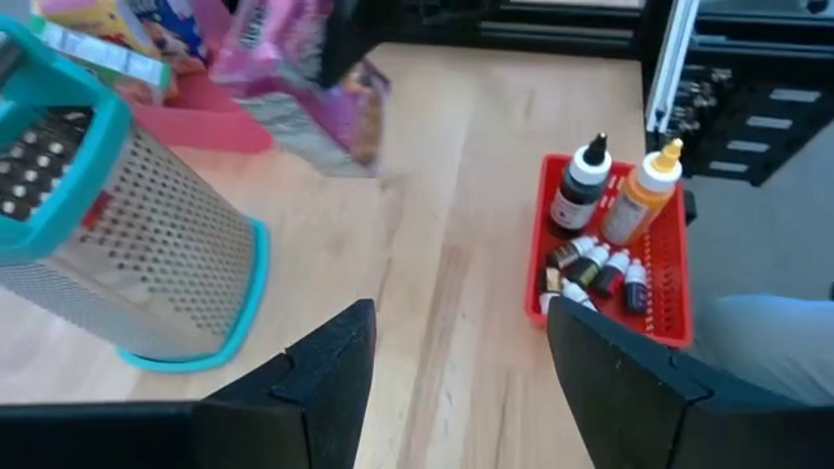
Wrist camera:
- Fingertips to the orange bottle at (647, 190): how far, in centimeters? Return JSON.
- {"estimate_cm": 26.2}
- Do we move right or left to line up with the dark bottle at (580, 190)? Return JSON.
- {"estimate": "right"}
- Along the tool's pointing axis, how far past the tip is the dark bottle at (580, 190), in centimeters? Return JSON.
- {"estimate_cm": 21.9}
